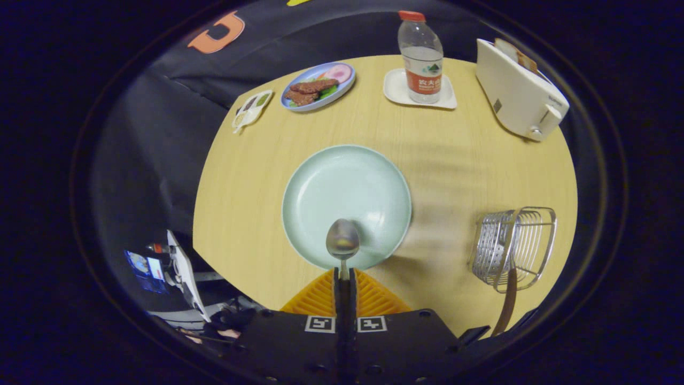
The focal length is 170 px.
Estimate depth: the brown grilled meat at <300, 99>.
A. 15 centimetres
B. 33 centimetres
B. 33 centimetres
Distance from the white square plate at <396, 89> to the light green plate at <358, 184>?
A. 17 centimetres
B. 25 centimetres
B. 25 centimetres
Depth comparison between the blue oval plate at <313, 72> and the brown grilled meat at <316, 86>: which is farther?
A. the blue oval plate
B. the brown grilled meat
A. the blue oval plate
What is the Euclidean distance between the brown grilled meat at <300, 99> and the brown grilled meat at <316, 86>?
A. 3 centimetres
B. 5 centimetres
B. 5 centimetres
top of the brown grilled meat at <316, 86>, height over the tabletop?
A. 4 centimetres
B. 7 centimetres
A. 4 centimetres
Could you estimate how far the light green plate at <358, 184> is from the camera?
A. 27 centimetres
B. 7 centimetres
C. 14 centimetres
A. 27 centimetres
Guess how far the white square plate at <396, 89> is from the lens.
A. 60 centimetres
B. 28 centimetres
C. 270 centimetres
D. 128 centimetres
B. 28 centimetres
